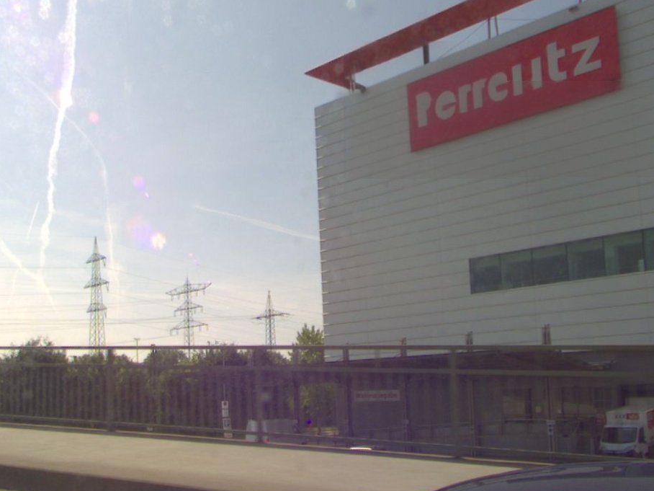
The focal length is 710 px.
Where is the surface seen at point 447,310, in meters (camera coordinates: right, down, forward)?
(8.57, 4.57, 52.16)

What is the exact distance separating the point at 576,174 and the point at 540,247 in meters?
4.87

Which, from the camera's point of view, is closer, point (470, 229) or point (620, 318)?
point (620, 318)

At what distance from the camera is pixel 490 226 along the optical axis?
51.0 metres

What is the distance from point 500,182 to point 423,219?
6191 mm

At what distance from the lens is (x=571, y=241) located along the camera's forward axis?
4742 centimetres

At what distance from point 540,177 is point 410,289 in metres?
11.7

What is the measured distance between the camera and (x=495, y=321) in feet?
163

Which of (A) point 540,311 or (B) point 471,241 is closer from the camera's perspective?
(A) point 540,311

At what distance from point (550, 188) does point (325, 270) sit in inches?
745

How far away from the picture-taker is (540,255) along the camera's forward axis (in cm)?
4954

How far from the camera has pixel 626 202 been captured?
150ft

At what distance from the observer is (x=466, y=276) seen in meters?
51.6

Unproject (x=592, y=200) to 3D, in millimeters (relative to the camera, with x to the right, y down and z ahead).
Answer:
(16349, -2499, 47060)

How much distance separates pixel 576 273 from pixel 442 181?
11.7 m

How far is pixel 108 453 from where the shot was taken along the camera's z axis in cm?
750

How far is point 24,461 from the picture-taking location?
6.76m

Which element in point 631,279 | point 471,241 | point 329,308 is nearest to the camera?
point 631,279

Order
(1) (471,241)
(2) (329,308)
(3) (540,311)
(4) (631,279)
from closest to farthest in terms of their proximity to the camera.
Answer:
(4) (631,279) < (3) (540,311) < (1) (471,241) < (2) (329,308)

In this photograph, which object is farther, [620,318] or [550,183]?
[550,183]

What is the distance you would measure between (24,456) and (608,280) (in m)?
43.6

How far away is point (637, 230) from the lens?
45166 mm

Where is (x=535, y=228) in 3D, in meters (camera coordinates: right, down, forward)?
(13.55, -0.90, 49.06)
